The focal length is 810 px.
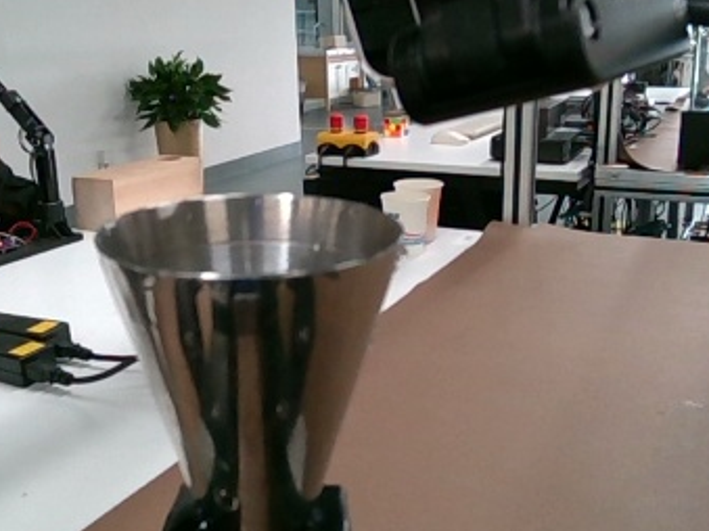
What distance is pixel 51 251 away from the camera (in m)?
1.229

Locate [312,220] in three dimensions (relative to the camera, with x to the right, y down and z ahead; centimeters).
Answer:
(-0.7, -0.8, 14.0)

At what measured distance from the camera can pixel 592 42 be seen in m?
0.173

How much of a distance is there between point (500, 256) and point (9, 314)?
636mm

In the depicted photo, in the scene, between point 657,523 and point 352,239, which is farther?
point 657,523

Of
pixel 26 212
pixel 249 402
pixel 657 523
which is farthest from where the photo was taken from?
pixel 26 212

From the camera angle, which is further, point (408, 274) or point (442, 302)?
point (408, 274)

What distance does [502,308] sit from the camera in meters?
0.929

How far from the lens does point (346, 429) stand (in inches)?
25.86

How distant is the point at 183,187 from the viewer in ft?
4.899

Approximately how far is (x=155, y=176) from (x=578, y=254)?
2.384 feet

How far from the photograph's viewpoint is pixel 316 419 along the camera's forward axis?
11.9 cm

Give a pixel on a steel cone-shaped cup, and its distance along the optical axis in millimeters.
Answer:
(245,299), 103 millimeters

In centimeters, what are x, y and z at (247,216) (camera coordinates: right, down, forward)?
(-1.9, -0.9, 14.1)

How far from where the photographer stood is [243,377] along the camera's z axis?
0.109 meters

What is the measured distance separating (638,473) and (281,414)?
0.535 m

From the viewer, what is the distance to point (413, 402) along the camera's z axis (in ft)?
2.303

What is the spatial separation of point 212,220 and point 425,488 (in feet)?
1.543
